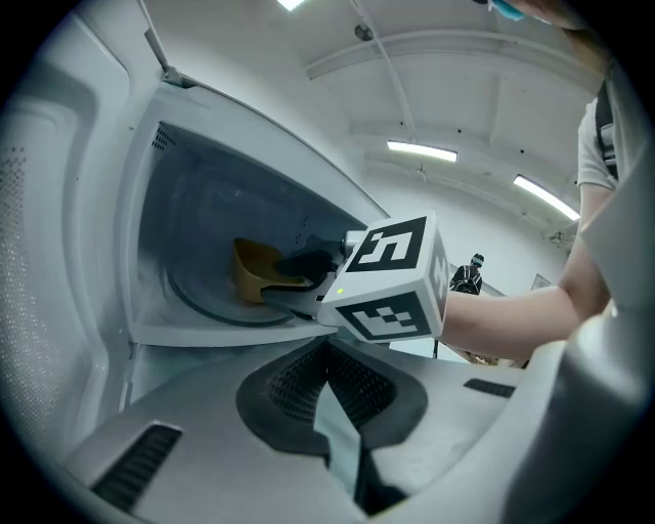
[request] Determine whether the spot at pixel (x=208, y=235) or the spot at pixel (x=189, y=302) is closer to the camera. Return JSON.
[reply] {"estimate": "spot at pixel (x=189, y=302)"}
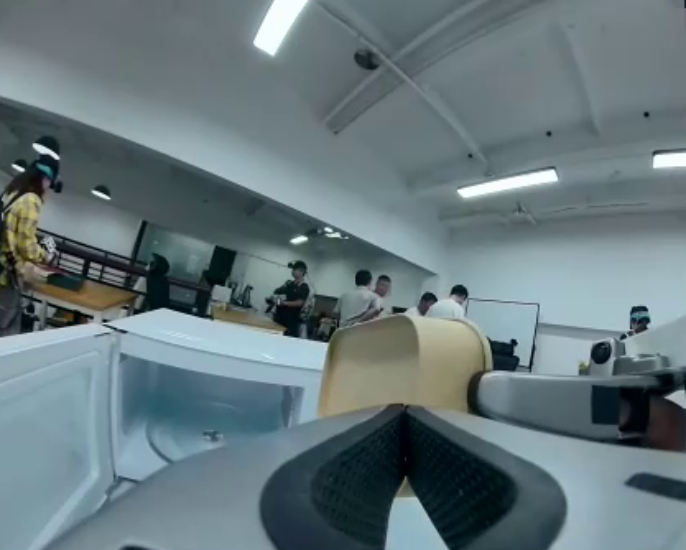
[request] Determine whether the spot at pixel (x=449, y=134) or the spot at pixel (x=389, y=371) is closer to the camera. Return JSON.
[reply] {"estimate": "spot at pixel (x=389, y=371)"}
